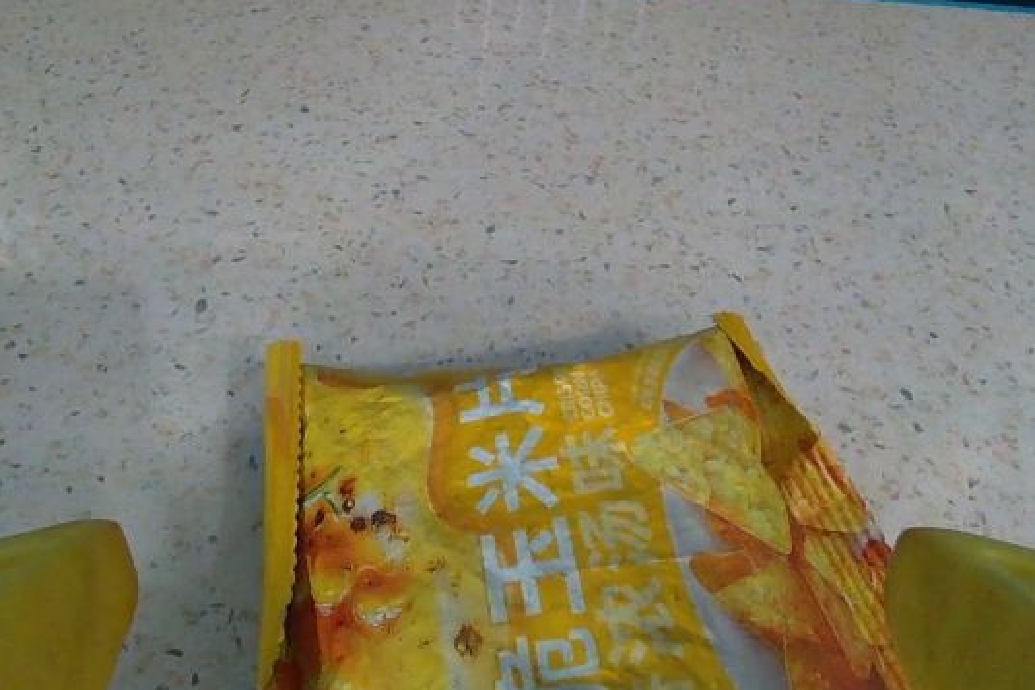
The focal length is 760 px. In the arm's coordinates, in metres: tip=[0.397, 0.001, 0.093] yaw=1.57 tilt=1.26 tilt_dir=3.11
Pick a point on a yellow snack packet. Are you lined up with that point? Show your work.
Yellow snack packet: at (554, 564)
Spot straight below the gripper: (482, 668)
Offset right in the image: about 0.011 m
Offset up in the image: about 0.016 m
Image right, in the arm's axes = (cos(yaw), sin(yaw)) = (cos(1.57), sin(1.57)) = (0.001, 1.000)
Image up, in the arm's axes = (-sin(yaw), cos(yaw)) = (-1.000, 0.001)
Move = offset right * image right + offset up * image up = 0.011 * (0.001, 1.000) + 0.016 * (-1.000, 0.001) = (-0.016, 0.011) m
Goal = tip + move = (0.397, 0.001) + (-0.016, 0.011) = (0.381, 0.012) m
Distance to move = sqrt((-0.016)^2 + 0.011^2) = 0.019 m
Lined up (within 0.02 m)? 0.019 < 0.02, so yes
